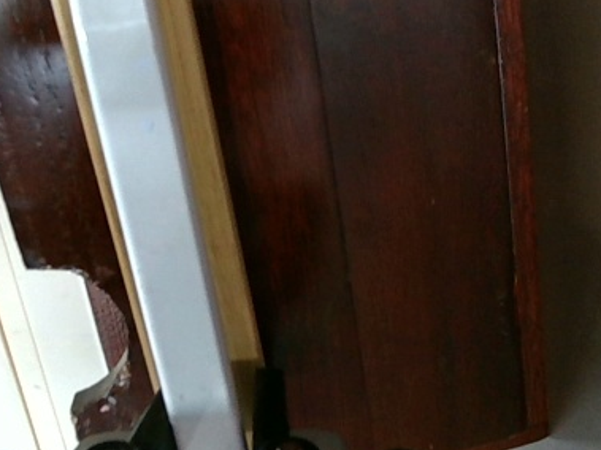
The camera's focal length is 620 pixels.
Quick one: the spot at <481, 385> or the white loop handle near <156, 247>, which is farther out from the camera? spot at <481, 385>
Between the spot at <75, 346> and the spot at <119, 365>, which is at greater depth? spot at <75, 346>
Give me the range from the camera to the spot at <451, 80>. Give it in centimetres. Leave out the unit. 26.3
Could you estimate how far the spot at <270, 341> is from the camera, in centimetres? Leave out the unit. 20.3
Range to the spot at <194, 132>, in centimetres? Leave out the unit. 12.5
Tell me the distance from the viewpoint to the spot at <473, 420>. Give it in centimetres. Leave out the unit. 32.3
